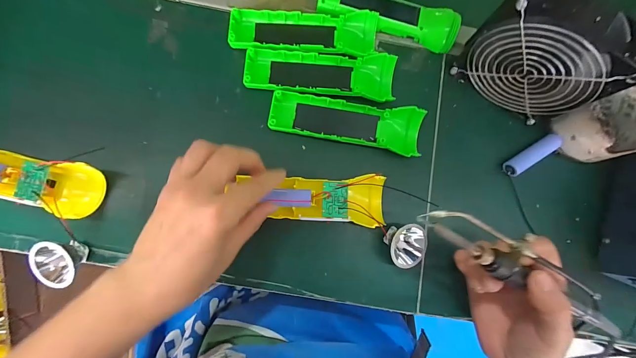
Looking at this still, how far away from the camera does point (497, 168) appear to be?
323mm

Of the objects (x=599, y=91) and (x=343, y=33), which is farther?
(x=343, y=33)

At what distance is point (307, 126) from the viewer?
0.973 metres

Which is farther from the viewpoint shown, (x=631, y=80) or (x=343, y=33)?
(x=343, y=33)

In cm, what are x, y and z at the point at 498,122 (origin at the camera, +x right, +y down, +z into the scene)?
(21.2, -6.6, 33.4)

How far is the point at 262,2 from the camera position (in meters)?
0.337

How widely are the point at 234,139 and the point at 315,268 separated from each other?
6.47 inches

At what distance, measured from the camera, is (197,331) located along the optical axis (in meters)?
0.318

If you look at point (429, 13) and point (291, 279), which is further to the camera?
point (429, 13)

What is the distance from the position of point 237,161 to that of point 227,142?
0.098 m

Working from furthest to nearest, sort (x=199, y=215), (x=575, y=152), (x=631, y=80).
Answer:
(x=575, y=152), (x=631, y=80), (x=199, y=215)

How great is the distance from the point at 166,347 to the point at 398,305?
26.8 centimetres

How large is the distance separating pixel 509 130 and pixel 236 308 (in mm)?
390

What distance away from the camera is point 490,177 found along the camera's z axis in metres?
0.325

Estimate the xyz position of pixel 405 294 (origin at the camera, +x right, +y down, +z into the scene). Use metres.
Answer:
(0.092, 0.121, 0.299)

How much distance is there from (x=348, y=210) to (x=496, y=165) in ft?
0.601

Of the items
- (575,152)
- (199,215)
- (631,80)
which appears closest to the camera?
(199,215)

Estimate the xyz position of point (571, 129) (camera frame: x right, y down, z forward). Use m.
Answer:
(0.271, -0.053, 0.305)

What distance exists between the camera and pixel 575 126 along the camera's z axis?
300 mm

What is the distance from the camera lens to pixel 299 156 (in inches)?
12.38

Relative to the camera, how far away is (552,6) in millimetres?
222

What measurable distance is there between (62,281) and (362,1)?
423mm

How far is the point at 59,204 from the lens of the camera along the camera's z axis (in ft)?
0.869
